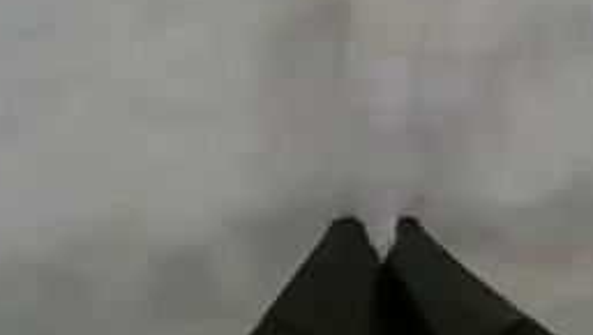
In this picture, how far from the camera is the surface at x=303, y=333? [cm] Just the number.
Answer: 7.1
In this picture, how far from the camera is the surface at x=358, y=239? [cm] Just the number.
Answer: 9.8
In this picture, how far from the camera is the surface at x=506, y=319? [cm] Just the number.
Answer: 7.4
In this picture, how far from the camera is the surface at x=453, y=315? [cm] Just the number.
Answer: 7.5
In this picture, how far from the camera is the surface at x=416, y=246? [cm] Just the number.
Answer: 9.4
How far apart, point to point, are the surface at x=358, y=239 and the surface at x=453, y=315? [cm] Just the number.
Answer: 2.4
